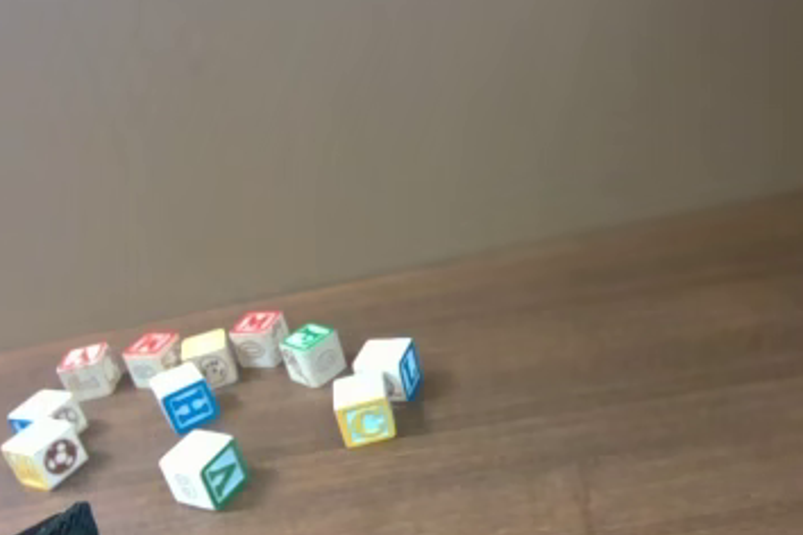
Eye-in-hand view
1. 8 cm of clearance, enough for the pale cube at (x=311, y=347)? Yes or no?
Yes.
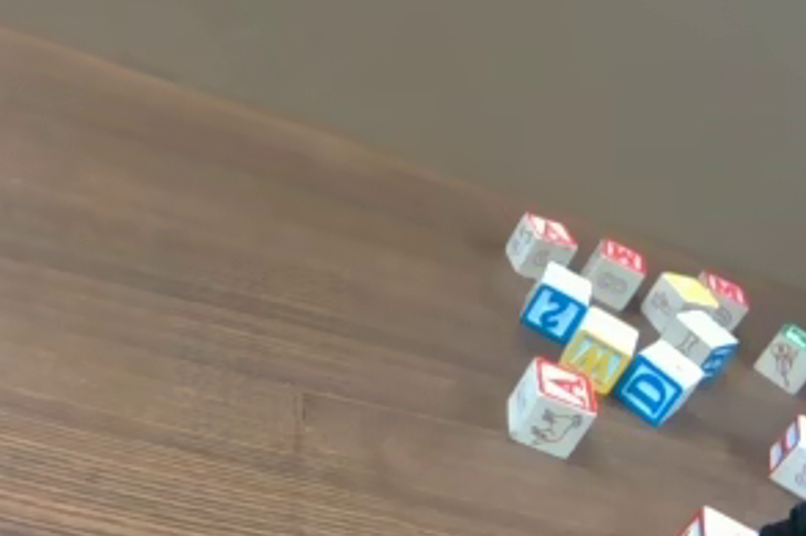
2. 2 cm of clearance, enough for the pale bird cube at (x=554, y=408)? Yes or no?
No.
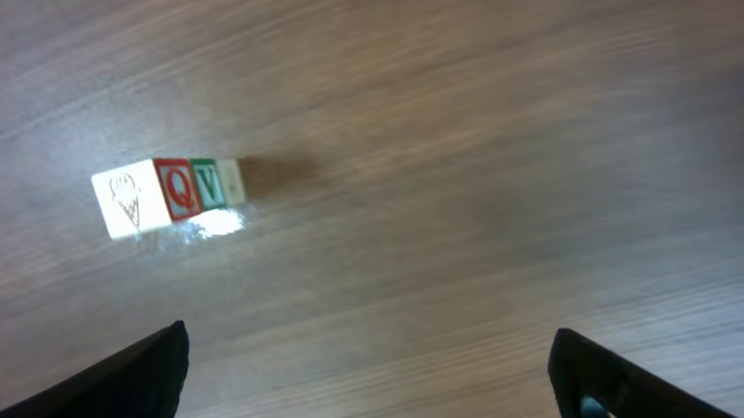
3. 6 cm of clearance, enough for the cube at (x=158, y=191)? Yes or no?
Yes.
